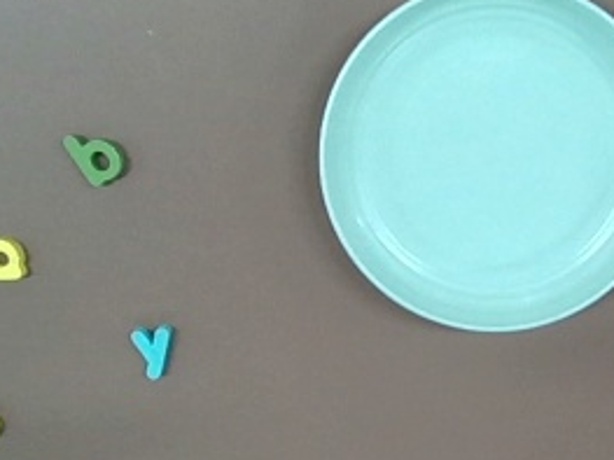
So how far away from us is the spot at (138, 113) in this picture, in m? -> 0.550 metres
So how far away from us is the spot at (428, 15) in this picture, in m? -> 0.498 metres
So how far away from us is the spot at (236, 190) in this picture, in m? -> 0.552 metres
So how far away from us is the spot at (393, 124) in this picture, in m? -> 0.522 metres
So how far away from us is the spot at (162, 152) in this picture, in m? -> 0.553 metres
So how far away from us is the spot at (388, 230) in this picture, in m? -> 0.534 metres
